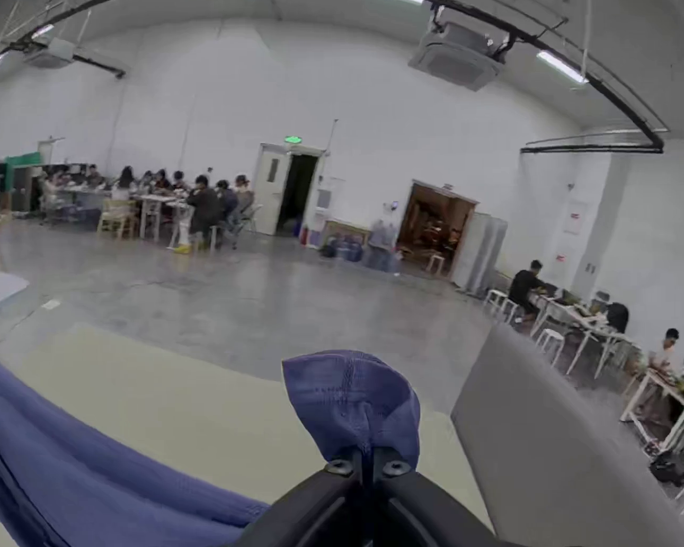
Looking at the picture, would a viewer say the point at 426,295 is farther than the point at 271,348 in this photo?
Yes

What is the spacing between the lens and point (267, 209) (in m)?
6.519

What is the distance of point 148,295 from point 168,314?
1.549 feet

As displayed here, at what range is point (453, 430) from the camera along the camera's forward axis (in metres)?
1.098

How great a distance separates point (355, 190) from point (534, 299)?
13.658ft

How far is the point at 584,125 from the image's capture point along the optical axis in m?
5.150

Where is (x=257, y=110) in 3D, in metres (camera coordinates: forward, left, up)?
(5.795, 1.819, 3.515)

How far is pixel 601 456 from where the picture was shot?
0.418 m

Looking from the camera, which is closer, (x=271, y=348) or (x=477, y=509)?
(x=477, y=509)

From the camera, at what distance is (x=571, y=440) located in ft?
1.721

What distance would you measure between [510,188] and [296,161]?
16.085 feet

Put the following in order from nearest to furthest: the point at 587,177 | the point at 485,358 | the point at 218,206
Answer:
1. the point at 485,358
2. the point at 218,206
3. the point at 587,177

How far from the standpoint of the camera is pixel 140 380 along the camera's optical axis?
0.958m

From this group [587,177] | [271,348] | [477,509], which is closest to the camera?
[477,509]

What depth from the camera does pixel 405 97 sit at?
5720 millimetres

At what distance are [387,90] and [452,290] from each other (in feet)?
14.804

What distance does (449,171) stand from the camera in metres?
6.158

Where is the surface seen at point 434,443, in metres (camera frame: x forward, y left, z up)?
(1.007, -0.360, -0.658)

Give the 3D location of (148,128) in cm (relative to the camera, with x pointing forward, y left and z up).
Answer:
(572.9, 453.1, 355.7)

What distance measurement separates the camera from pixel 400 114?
583.2cm

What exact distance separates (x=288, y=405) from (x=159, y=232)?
16.978ft

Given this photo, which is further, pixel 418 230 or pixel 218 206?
pixel 418 230

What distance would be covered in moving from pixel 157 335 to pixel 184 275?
1465 millimetres
